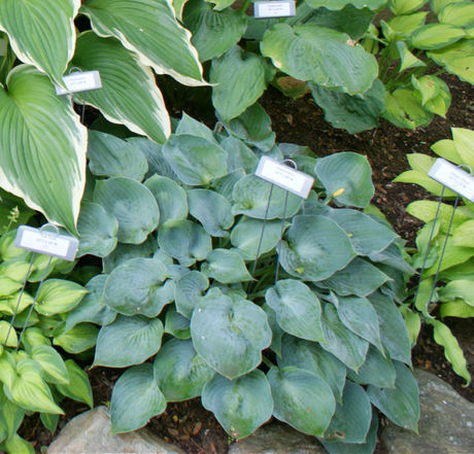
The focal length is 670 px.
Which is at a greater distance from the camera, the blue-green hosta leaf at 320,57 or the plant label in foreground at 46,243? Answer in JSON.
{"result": "blue-green hosta leaf"}
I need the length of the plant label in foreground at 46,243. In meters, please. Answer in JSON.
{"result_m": 0.084}
